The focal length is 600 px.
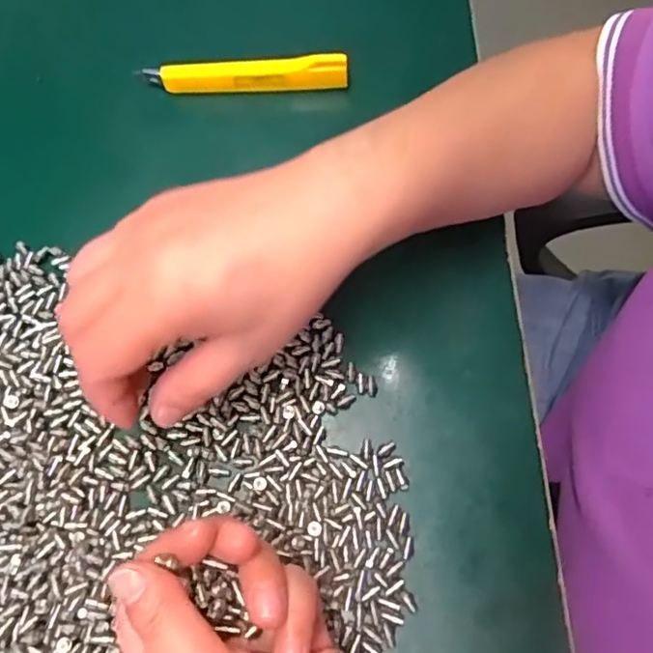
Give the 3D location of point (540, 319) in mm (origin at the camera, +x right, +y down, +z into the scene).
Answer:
(172, -6, 482)

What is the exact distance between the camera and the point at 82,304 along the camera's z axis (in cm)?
22.7

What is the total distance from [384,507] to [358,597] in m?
0.040

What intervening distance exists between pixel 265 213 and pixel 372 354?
0.107 metres

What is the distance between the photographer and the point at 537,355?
473 mm

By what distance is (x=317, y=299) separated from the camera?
9.37 inches

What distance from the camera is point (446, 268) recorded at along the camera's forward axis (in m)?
0.319

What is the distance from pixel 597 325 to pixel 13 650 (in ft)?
1.446

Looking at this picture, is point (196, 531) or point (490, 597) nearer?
point (196, 531)

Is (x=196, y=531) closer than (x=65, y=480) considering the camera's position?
Yes

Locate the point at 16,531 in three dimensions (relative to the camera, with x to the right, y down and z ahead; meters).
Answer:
(-0.145, 0.096, 0.279)

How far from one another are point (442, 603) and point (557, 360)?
0.263 metres

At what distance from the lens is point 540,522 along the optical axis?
0.271 metres

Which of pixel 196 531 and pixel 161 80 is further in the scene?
pixel 161 80

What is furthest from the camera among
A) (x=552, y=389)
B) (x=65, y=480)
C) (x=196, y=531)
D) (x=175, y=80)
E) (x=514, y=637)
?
(x=552, y=389)

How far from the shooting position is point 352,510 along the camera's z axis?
277 mm

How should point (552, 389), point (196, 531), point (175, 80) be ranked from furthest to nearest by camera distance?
point (552, 389) → point (175, 80) → point (196, 531)

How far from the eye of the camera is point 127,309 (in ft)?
0.713

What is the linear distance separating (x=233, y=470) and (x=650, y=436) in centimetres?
19.4

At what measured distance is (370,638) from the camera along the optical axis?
0.259 metres

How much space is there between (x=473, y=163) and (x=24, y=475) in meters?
0.255

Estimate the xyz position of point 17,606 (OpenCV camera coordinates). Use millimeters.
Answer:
(-138, 125, 268)

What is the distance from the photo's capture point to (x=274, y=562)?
22.6 centimetres
